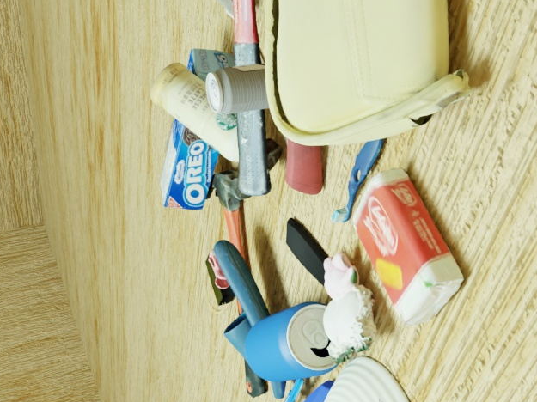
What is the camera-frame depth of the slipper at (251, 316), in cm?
99.8
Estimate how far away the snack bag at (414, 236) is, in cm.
66.2
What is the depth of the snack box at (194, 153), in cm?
102.4
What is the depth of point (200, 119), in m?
0.874
